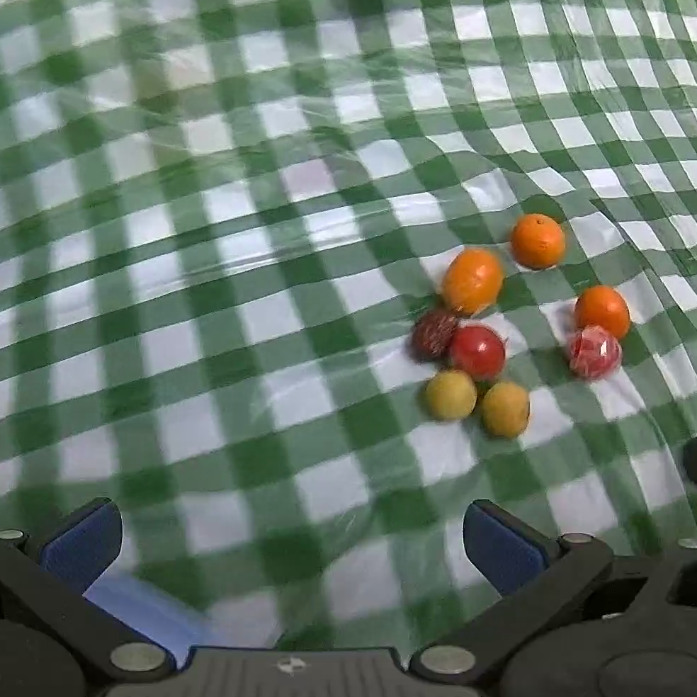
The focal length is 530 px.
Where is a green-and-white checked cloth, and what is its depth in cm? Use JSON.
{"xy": [112, 198], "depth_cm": 35.9}
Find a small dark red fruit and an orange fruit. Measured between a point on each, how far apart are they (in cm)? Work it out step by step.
Small dark red fruit: at (431, 336), depth ≈ 28.0 cm
Orange fruit: at (474, 278), depth ≈ 28.6 cm
Offset in the image plane ≈ 4.4 cm
Depth offset = 28.6 - 28.0 = 0.6 cm
Straight-line distance = sqrt(offset in the image plane^2 + depth offset^2) = sqrt(4.4^2 + 0.6^2) = 4.4 cm
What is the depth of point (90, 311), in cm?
32.2
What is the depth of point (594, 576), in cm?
7.6
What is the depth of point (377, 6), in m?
0.34
